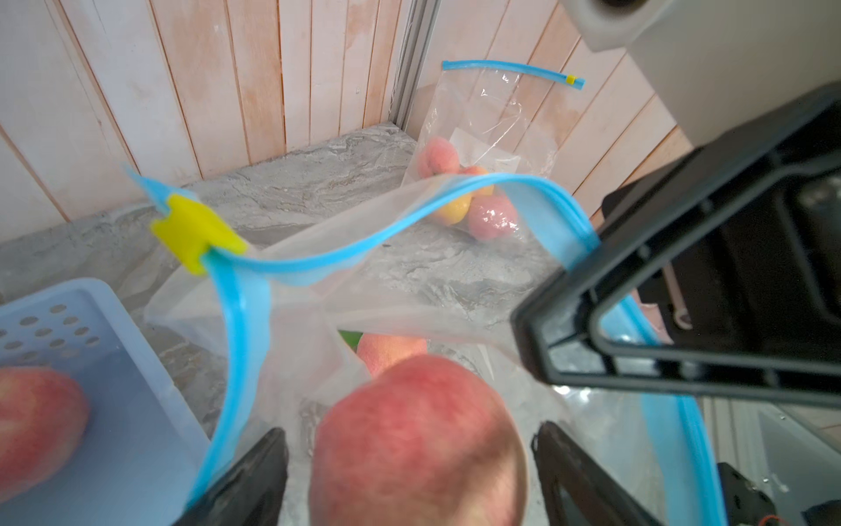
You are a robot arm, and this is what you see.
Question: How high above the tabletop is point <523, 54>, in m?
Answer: 0.207 m

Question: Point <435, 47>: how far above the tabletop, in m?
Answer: 0.151 m

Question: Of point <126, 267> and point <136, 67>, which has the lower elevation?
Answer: point <126, 267>

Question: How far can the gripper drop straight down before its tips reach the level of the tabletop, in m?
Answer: 0.213 m

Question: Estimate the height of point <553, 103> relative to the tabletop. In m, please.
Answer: 0.172 m

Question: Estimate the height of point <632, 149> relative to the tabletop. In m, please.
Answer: 0.175 m

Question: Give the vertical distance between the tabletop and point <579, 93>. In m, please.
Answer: 0.200 m

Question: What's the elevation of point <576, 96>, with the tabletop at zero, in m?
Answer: 0.194 m

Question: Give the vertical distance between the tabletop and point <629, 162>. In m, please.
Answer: 0.158 m

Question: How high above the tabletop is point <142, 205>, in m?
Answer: 0.000 m

